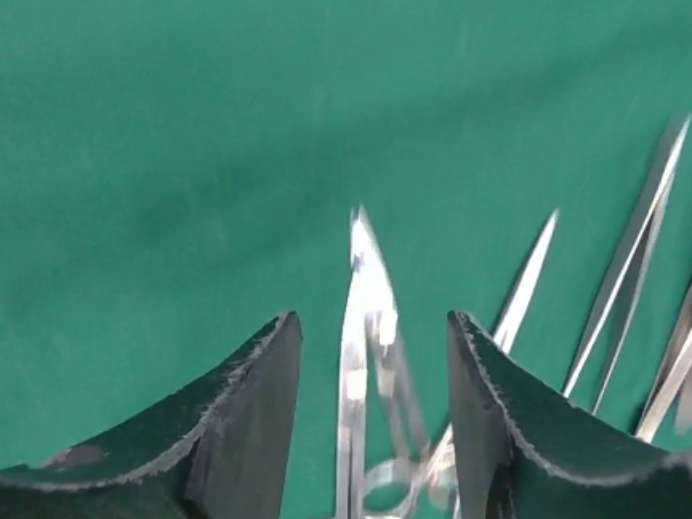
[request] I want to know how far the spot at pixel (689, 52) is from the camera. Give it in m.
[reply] 0.21 m
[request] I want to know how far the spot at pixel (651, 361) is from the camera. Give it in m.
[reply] 0.26 m
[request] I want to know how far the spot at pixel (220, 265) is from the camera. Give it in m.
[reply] 0.22 m
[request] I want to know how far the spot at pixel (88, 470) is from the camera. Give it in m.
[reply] 0.07 m
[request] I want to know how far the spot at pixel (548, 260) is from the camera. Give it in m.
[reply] 0.23 m
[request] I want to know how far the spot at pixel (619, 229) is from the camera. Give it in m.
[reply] 0.23 m
